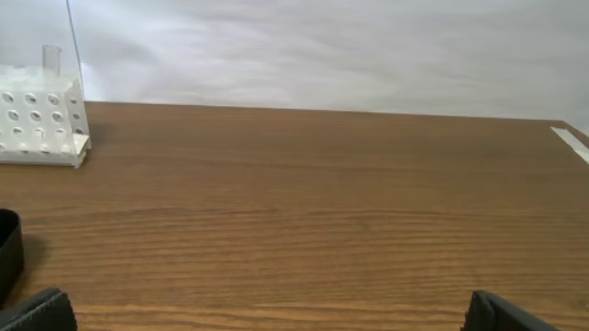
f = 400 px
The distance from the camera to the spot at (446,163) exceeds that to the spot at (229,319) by 25.2 cm.
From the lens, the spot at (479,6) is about 59.4 cm away.
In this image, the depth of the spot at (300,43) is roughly 59.0 cm.
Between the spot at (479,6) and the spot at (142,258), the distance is 55.7 cm.
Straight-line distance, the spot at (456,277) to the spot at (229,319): 20.0 cm.
